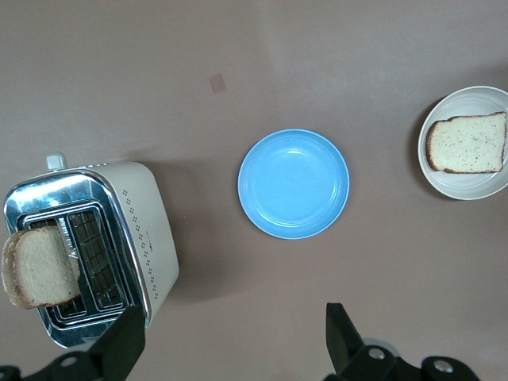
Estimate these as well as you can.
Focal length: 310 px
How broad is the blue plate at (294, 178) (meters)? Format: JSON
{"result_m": 0.199}

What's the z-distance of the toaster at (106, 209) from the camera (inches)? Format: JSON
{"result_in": 15.6}

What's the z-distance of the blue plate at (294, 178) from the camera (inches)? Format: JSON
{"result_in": 22.2}

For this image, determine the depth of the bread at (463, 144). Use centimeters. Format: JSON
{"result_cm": 54.0}

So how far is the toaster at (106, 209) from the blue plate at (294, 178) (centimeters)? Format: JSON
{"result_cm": 31.5}

